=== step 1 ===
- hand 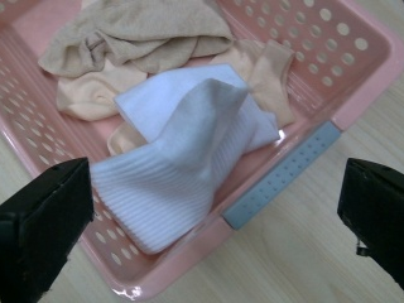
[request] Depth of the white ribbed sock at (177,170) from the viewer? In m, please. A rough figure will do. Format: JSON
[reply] {"estimate_m": 0.15}
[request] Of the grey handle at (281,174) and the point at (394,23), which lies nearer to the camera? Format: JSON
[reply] {"estimate": "grey handle at (281,174)"}
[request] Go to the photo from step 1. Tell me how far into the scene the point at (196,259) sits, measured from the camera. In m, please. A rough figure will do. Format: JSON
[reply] {"estimate_m": 0.14}
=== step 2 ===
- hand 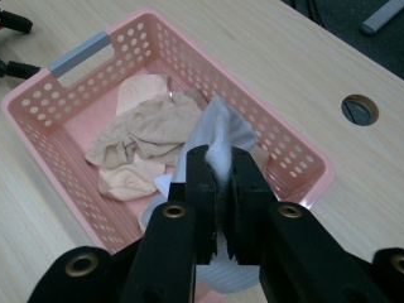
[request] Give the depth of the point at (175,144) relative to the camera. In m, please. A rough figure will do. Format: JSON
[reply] {"estimate_m": 0.33}
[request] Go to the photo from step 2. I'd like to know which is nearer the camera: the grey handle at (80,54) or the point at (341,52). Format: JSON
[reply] {"estimate": "grey handle at (80,54)"}
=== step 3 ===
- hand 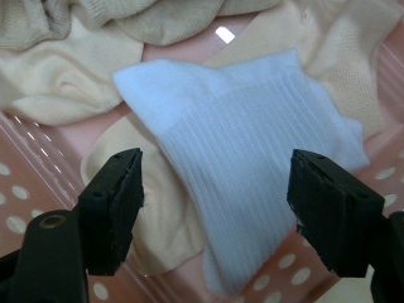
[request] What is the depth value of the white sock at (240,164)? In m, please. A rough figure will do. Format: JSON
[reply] {"estimate_m": 0.12}
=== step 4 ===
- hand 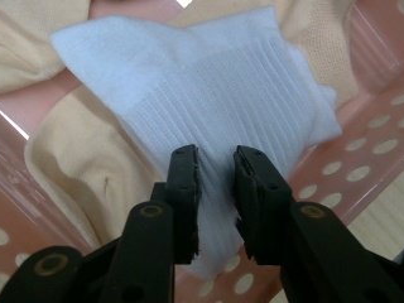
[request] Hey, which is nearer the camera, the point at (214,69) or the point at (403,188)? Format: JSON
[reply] {"estimate": "point at (214,69)"}
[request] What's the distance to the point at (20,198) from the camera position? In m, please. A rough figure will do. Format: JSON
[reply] {"estimate_m": 0.12}
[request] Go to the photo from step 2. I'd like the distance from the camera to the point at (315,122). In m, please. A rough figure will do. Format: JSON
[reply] {"estimate_m": 0.37}
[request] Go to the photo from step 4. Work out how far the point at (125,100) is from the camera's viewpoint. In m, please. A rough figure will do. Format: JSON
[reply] {"estimate_m": 0.09}
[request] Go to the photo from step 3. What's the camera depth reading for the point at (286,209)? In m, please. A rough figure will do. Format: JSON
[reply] {"estimate_m": 0.12}
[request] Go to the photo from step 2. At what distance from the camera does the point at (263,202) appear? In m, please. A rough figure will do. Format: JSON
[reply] {"estimate_m": 0.08}
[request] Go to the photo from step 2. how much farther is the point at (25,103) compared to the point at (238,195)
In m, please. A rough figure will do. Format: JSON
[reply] {"estimate_m": 0.22}
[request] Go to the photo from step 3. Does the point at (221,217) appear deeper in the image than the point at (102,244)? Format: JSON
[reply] {"estimate": true}
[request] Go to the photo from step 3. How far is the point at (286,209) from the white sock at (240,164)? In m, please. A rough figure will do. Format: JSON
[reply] {"estimate_m": 0.03}
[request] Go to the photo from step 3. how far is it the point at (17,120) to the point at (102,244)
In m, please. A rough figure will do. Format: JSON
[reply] {"estimate_m": 0.12}
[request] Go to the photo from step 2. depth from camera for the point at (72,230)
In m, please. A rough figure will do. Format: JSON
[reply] {"estimate_m": 0.32}
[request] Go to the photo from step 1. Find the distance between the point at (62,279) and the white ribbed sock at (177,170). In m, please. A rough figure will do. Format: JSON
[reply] {"estimate_m": 0.15}
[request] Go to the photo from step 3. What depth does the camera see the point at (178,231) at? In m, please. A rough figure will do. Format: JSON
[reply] {"estimate_m": 0.14}
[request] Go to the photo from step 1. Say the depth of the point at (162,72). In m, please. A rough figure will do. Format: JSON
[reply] {"estimate_m": 0.22}
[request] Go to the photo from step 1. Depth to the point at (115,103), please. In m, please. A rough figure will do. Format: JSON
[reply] {"estimate_m": 0.22}
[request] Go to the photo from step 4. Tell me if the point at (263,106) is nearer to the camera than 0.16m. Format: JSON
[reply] {"estimate": true}
